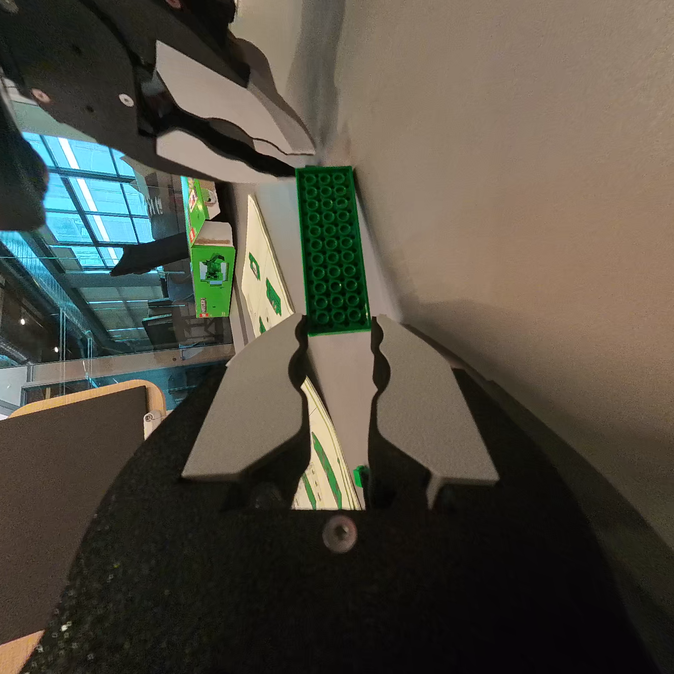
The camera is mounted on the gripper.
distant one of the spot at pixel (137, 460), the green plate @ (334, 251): the green plate @ (334, 251)
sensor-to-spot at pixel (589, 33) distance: 6.8 cm
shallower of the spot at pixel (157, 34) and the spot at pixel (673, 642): the spot at pixel (673, 642)
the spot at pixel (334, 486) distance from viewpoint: 23.6 cm
